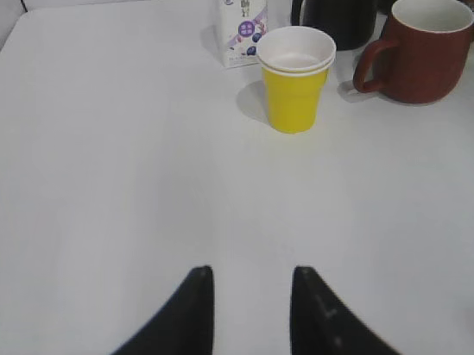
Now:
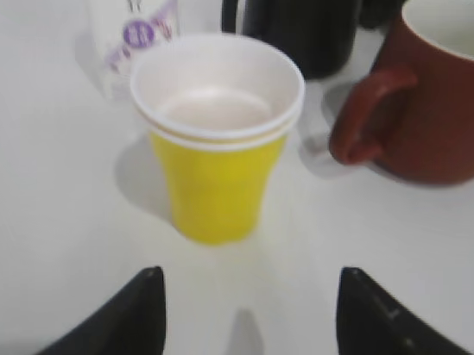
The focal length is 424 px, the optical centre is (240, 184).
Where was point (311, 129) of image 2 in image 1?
[345, 78]
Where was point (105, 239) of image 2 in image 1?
[237, 132]
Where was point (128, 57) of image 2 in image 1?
[240, 41]
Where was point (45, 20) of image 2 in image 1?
[180, 23]
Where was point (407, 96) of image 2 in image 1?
[394, 52]
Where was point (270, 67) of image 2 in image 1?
[319, 40]
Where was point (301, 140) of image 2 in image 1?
[339, 83]
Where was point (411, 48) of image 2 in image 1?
[395, 26]
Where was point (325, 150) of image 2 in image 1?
[353, 87]
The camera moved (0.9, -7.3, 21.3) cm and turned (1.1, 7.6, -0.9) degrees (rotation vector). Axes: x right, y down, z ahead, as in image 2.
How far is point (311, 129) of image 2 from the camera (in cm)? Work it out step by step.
Same point in image 1: (345, 78)
Lens distortion: small
With the camera's turn undone = (345, 78) rotated by (-1.1, -7.6, 0.9) degrees = (288, 90)
Disparity in y = 90 - 129 = -39 px
Pixels from centre = 90 - 184 = -94 px
Depth = (focal length · move down - pixels from centre · move ahead) / disparity = (424 · (-7.3) - (-94) · 21.3) / (-39) = (-3095.2 - (-2002.2)) / (-39) = -1093 / (-39) = 28.0 cm
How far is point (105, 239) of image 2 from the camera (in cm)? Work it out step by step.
Same point in image 1: (237, 132)
Lens distortion: small
With the camera's turn undone = (237, 132) rotated by (-1.1, -7.6, 0.9) degrees = (181, 139)
Disparity in y = 139 - 239 = -100 px
Pixels from centre = 139 - 184 = -45 px
Depth = (focal length · move down - pixels from centre · move ahead) / disparity = (424 · (-7.3) - (-45) · 21.3) / (-100) = (-3095.2 - (-958.5)) / (-100) = -2136.7 / (-100) = 21.4 cm
